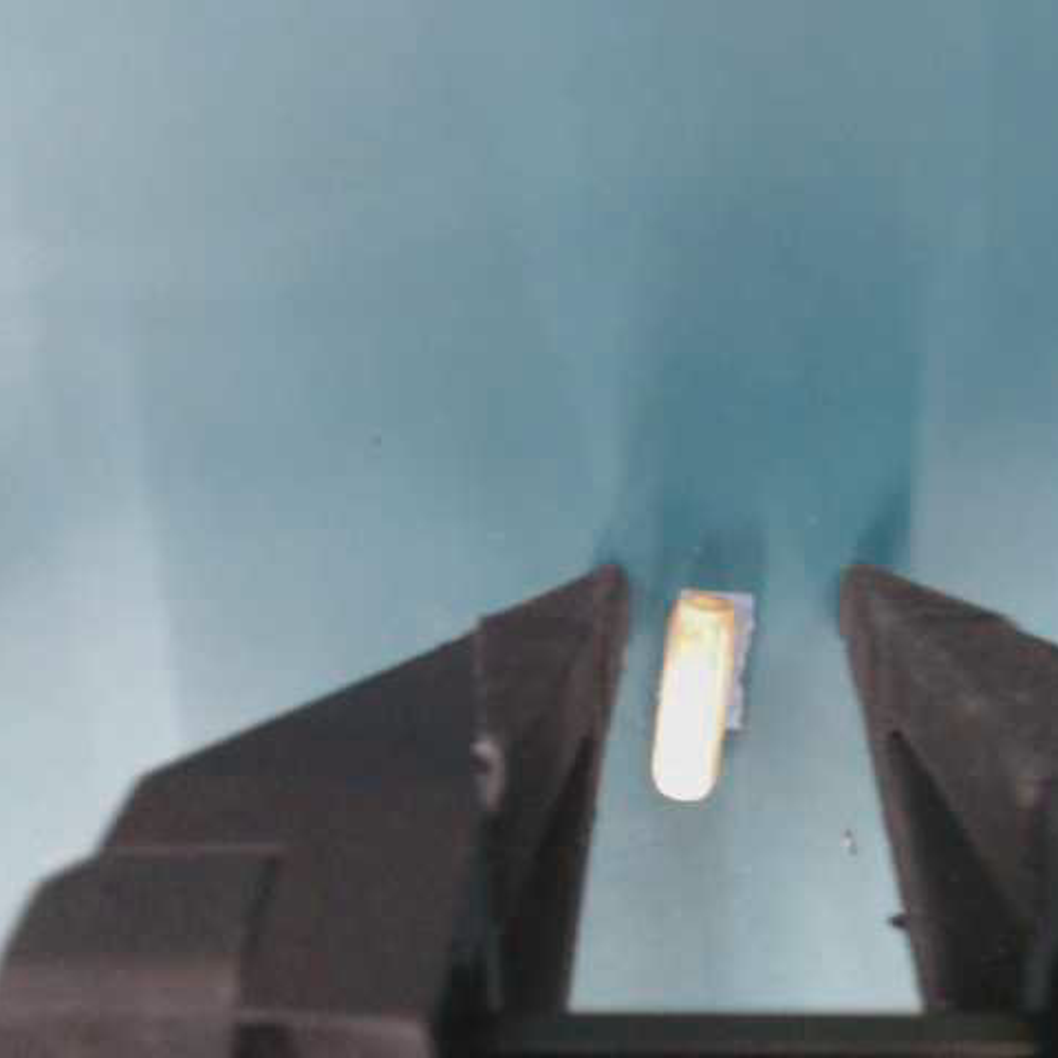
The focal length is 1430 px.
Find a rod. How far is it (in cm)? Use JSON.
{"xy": [695, 691], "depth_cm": 16.6}
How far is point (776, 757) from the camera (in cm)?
17.7
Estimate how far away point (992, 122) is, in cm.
15.5
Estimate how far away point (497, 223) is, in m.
0.156
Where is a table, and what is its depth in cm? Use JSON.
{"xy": [322, 331], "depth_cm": 15.9}
